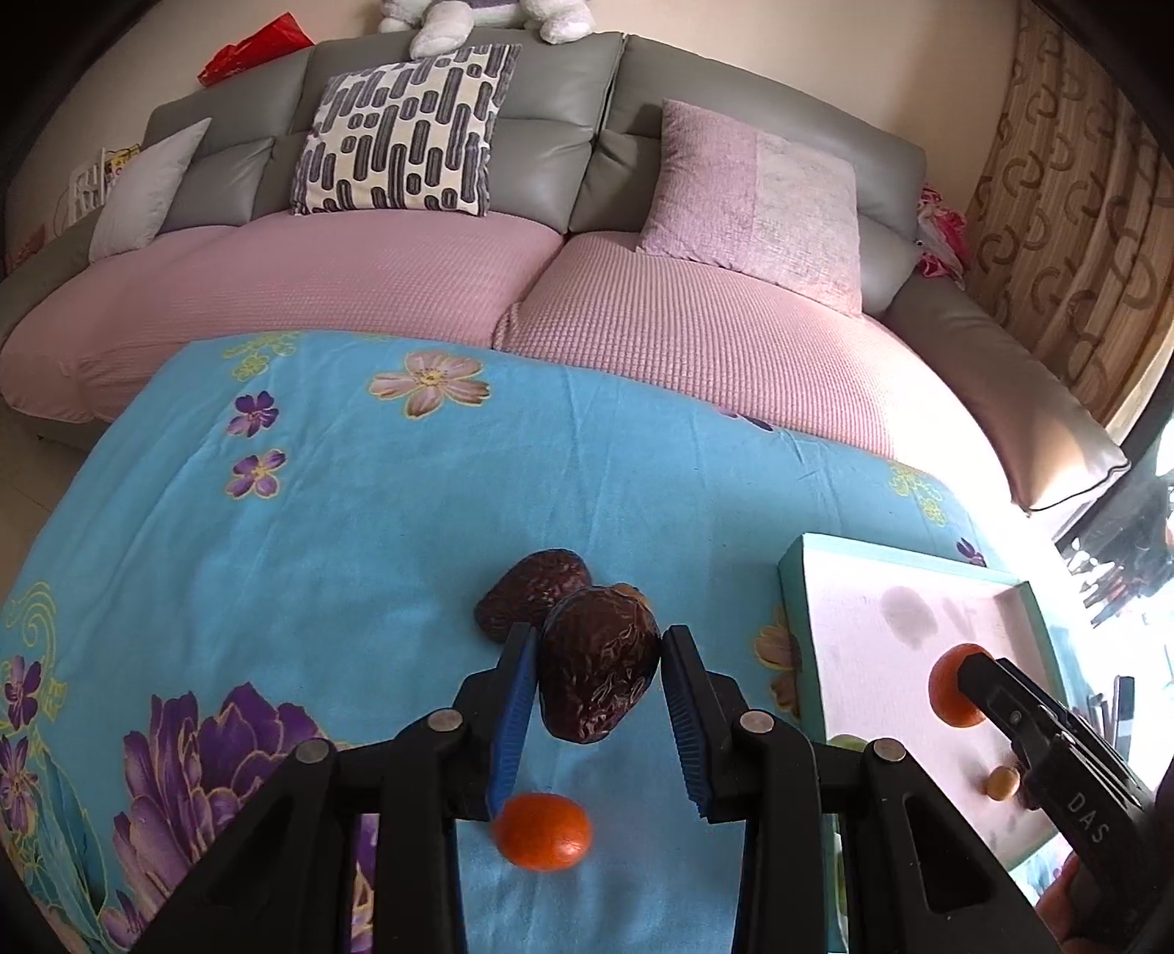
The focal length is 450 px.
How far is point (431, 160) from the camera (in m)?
0.53
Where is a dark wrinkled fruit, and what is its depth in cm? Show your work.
Pixel: (532, 588)
Edges: (485, 633), (576, 554)
Apparent span = sqrt((576 - 485)^2 + (633 - 554)^2) = 121 px
True span ≈ 5.5 cm
Depth = focal length * true span / apparent span = 450 * 5.5 / 121 = 20.5 cm
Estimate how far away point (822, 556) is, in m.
0.25
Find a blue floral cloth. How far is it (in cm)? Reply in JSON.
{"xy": [266, 564], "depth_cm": 18.9}
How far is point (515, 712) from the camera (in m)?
0.09
